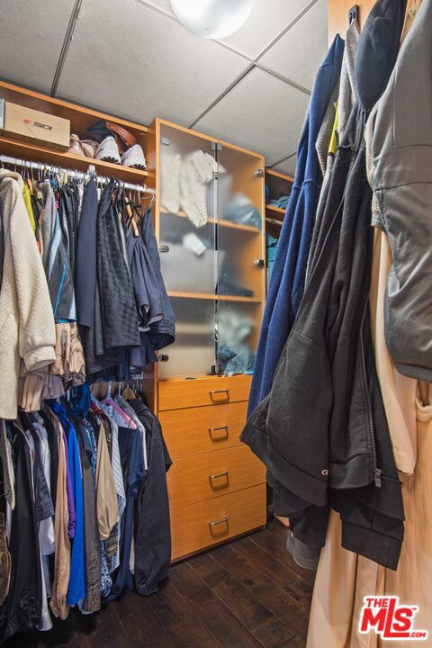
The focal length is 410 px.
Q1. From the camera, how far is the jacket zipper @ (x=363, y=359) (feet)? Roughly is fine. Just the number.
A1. 3

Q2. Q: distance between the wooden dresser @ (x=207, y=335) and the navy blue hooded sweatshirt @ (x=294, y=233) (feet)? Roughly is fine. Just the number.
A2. 4

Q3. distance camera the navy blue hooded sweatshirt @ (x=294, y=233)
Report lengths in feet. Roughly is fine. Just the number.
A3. 3

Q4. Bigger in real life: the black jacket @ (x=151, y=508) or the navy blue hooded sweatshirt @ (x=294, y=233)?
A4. navy blue hooded sweatshirt

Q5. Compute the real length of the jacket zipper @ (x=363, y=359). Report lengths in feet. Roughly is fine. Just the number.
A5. 2

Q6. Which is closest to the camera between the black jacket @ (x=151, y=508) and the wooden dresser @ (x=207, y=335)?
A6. black jacket

